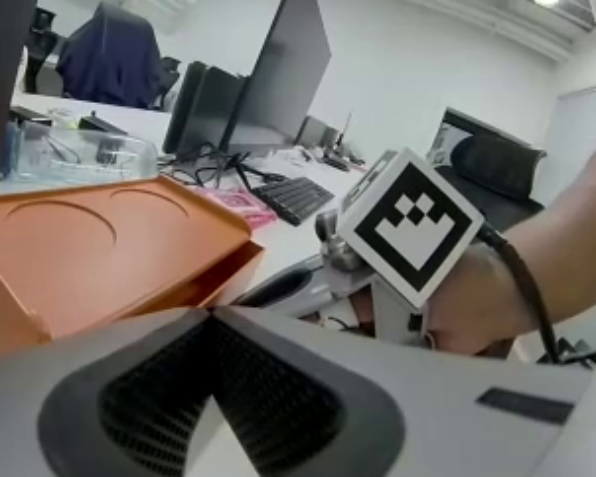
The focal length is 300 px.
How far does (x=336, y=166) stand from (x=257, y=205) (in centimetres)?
159.9

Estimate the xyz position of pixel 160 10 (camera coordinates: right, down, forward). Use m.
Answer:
(-1.841, -3.257, 3.113)

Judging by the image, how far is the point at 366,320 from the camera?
0.192 metres

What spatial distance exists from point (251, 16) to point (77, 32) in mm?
3274

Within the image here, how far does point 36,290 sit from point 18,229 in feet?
0.205

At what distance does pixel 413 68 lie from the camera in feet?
10.567

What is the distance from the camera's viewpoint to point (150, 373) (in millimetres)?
74

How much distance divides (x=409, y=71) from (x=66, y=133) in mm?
3828

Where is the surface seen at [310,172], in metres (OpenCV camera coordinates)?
(0.065, -0.297, 1.366)

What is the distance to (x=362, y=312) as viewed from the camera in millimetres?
189

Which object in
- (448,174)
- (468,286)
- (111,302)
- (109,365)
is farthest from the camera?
(448,174)

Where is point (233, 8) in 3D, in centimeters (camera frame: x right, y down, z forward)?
(-71.7, -309.4, 318.8)

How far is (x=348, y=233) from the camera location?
0.551 feet

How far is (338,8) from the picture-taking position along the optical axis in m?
3.079

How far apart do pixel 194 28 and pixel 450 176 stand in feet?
13.309

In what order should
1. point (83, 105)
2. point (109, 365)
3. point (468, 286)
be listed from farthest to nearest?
point (83, 105)
point (468, 286)
point (109, 365)

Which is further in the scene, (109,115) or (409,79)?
(409,79)

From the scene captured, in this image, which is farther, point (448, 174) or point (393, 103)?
point (393, 103)

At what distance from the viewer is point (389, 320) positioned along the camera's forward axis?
0.177 metres

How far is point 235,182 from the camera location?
0.733 meters

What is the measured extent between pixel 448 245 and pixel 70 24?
4.252 metres

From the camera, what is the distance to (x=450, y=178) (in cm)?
105.2

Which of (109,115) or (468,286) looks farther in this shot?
(109,115)
